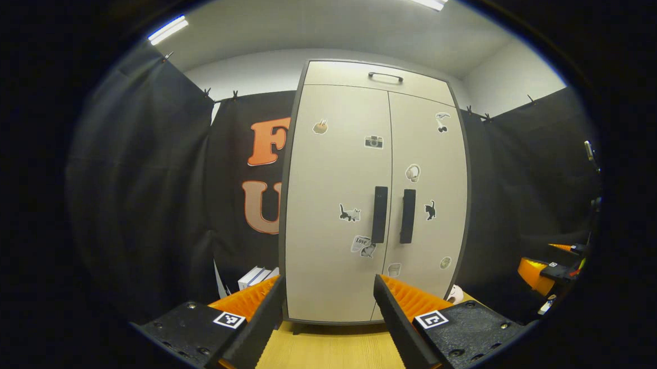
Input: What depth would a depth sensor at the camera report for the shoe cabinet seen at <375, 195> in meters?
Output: 0.398 meters
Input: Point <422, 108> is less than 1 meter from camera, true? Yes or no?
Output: yes
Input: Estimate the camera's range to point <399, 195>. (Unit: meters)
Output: 0.422 meters
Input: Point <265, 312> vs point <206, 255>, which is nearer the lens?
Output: point <265, 312>
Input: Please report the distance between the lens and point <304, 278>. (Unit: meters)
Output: 0.414 meters
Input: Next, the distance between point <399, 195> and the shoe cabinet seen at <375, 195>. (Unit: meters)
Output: 0.073 meters
